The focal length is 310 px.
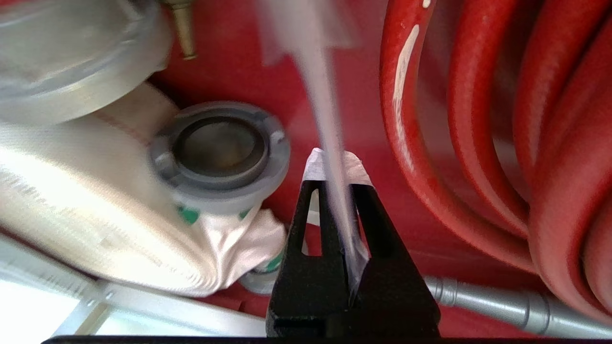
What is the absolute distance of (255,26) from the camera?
0.707ft

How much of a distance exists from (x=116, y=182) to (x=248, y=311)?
0.259m

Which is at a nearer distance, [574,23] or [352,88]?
[574,23]

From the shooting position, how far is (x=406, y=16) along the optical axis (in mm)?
125

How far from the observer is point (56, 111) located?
14.5 centimetres

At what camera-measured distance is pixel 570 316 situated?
0.308 metres

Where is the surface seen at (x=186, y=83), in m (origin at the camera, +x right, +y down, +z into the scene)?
(-0.104, -0.074, 0.271)

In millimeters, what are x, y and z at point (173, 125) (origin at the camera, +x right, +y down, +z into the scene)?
(-108, -35, 254)

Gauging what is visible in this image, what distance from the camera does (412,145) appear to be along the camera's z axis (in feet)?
0.567

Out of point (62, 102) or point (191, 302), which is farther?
point (191, 302)

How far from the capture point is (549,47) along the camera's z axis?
11.5 cm

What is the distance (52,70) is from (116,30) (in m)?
0.034

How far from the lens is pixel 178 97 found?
0.286 m

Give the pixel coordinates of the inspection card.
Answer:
(325, 115)

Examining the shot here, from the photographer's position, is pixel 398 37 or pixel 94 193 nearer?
pixel 398 37

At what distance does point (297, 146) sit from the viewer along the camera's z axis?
303mm

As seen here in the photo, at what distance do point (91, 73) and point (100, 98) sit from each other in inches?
0.47

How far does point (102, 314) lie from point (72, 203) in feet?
0.752
